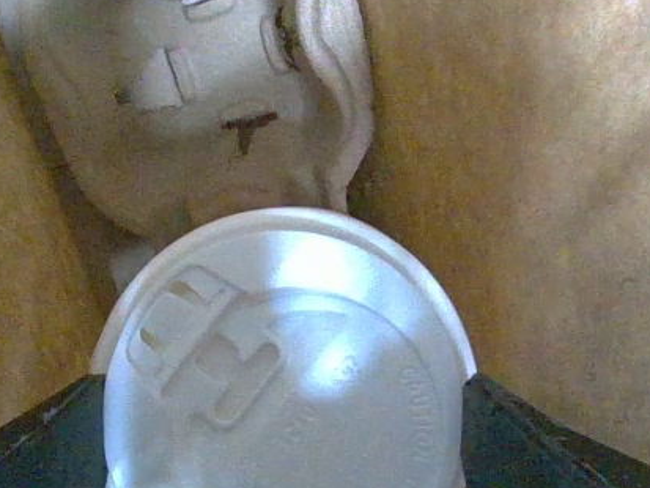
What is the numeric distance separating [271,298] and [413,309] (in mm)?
27

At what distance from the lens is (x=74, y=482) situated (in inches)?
4.45

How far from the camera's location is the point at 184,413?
128 millimetres

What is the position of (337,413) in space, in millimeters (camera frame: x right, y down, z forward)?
(2, 33, 129)

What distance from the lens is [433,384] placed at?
0.431ft

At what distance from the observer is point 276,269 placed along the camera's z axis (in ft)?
0.43

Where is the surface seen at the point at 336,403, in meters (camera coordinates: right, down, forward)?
(0.002, 0.031, 0.130)

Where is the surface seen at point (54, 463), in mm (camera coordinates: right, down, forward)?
(-45, 36, 107)

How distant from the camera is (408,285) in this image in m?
0.13

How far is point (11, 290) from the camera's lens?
0.15m

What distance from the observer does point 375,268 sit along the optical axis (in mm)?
131

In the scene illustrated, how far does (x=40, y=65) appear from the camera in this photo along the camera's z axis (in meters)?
0.17

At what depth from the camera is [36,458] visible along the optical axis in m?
0.10
